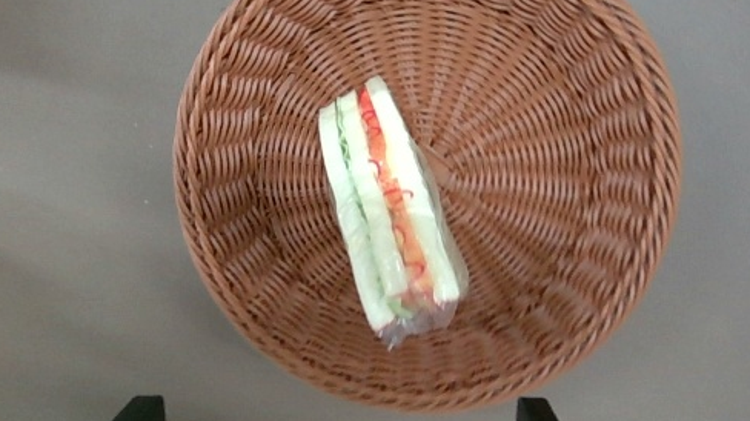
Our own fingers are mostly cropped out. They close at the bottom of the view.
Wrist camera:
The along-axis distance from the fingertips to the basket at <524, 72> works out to 22.4 cm.
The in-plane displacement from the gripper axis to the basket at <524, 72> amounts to 9.7 cm to the right and 10.5 cm up.
